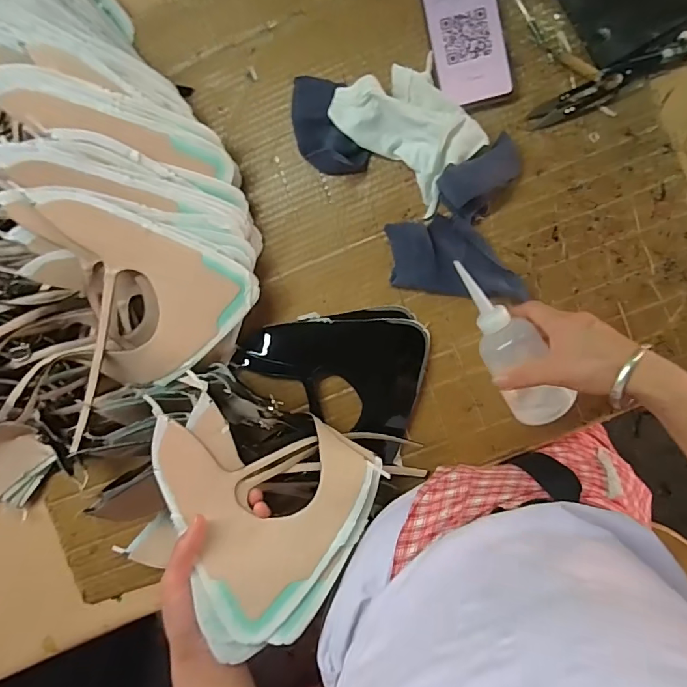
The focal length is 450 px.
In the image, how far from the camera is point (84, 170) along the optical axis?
44.1cm

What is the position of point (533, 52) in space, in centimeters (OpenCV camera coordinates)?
(19.7, -30.0, 44.5)

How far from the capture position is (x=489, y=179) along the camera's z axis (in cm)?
44.3

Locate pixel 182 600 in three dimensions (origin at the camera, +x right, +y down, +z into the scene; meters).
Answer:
(-0.132, 0.214, 0.390)

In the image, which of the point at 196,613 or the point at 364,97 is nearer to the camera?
the point at 196,613

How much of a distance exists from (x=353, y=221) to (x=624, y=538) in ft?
1.264

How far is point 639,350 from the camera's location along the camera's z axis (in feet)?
1.109

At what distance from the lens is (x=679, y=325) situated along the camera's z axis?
0.438m

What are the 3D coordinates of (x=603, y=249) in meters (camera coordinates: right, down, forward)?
(0.275, -0.099, 0.448)

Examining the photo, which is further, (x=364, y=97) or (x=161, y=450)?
(x=364, y=97)

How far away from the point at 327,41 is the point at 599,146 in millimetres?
309

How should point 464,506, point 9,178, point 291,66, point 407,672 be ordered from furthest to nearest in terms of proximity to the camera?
point 291,66
point 9,178
point 464,506
point 407,672

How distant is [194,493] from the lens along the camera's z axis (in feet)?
1.376

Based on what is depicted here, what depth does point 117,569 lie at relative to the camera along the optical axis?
578mm

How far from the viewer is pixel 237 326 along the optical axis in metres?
0.511

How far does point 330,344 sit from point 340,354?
0.084 feet

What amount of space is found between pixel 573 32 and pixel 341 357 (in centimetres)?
58.0

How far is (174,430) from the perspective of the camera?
42.0cm

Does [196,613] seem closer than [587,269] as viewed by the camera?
Yes

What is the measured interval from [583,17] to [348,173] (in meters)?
0.280

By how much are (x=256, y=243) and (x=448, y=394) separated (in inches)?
10.62

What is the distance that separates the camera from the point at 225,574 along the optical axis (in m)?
0.402

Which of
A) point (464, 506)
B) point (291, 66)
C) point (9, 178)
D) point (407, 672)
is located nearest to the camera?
point (407, 672)
